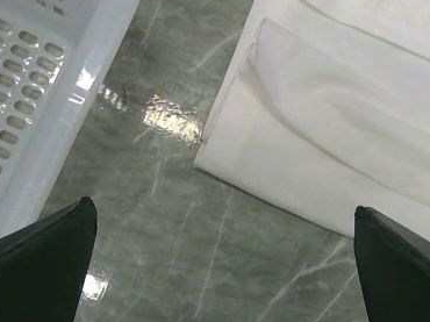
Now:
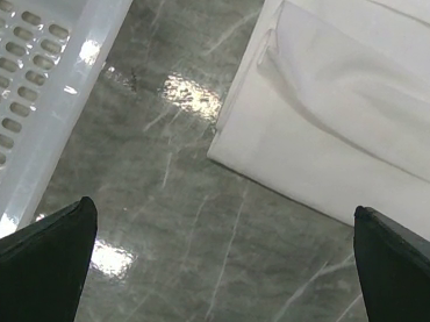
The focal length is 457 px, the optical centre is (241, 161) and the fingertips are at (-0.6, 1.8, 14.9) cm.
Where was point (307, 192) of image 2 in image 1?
[287, 197]
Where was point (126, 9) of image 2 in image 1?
[125, 28]
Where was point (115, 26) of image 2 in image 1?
[116, 42]
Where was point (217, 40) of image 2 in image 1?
[202, 58]
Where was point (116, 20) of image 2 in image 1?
[117, 37]
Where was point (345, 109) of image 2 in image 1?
[320, 119]
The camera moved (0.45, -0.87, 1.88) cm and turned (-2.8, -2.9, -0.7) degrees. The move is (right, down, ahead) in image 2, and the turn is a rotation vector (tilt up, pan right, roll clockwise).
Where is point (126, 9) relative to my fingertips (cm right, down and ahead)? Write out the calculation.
Match in image 1: (125, 28)
Lens distortion: small
Corrected for the turn = (125, 28) rotated by (2.8, 2.9, 0.7) degrees = (149, 4)
Disparity in x = 149 − 126 = 23 px
Pixels from centre = 149 − 241 = -92 px
Depth = (focal length × move right − pixels from centre × move ahead) ÷ disparity = (457 × 0.45 − (-92) × 1.88) ÷ 23 = (205.65 − (-172.96)) ÷ 23 = 378.61 ÷ 23 = 16.5 cm
Right of the camera = (x − centre x) × depth ÷ focal length = (126 − 241) × 16.5 ÷ 457 = -4.2 cm
Down from the camera = (y − centre y) × depth ÷ focal length = (9 − 161) × 16.5 ÷ 457 = -5.5 cm
Offset = (right, down, depth) − fingertips = (-4.2, -5.5, 16.5) − (-0.6, 1.8, 14.9) = (-3.6, -7.3, 1.6) cm
If I closed now, would that point be between the fingertips? no
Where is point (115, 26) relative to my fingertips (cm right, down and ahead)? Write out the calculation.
Match in image 1: (116, 42)
Lens distortion: small
Corrected for the turn = (116, 42) rotated by (2.8, 2.9, 0.7) degrees = (141, 18)
Disparity in x = 141 − 115 = 26 px
Pixels from centre = 141 − 241 = -100 px
Depth = (focal length × move right − pixels from centre × move ahead) ÷ disparity = (457 × 0.45 − (-100) × 1.88) ÷ 26 = (205.65 − (-188)) ÷ 26 = 393.65 ÷ 26 = 15.1 cm
Right of the camera = (x − centre x) × depth ÷ focal length = (115 − 241) × 15.1 ÷ 457 = -4.2 cm
Down from the camera = (y − centre y) × depth ÷ focal length = (26 − 161) × 15.1 ÷ 457 = -4.5 cm
Offset = (right, down, depth) − fingertips = (-4.2, -4.5, 15.1) − (-0.6, 1.8, 14.9) = (-3.6, -6.3, 0.2) cm
If I closed now, would that point be between the fingertips? no
